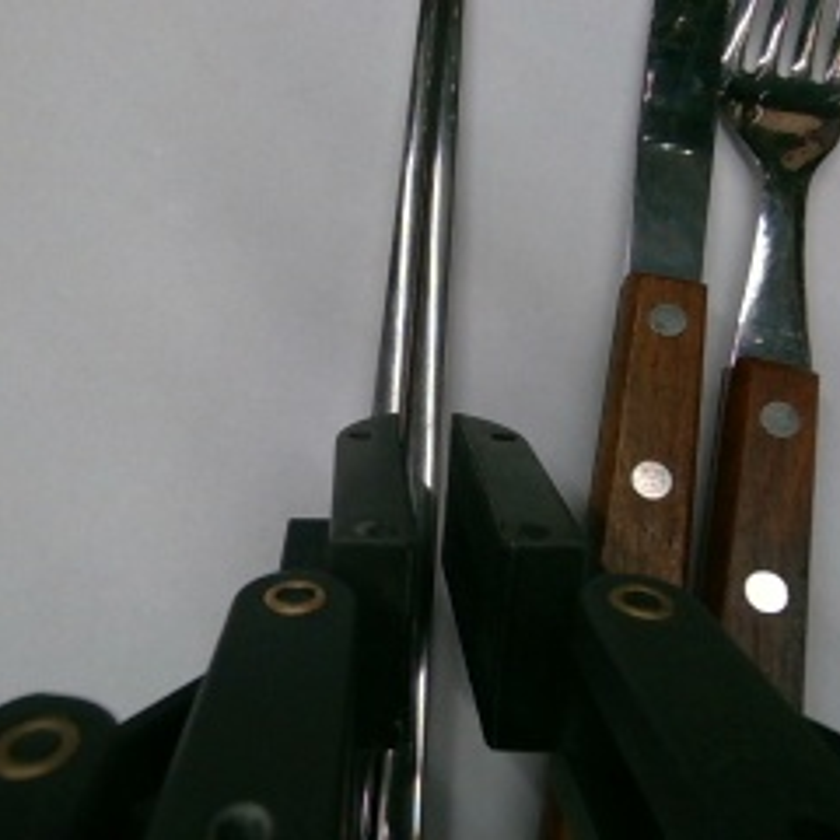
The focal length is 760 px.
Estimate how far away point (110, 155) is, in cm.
14.7
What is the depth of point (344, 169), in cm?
14.3
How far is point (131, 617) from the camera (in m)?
0.118
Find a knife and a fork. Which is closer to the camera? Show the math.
Knife: pixel (642, 495), depth ≈ 11.1 cm
Fork: pixel (785, 57), depth ≈ 14.4 cm
Depths: 11.1 < 14.4
Closer to the camera: knife
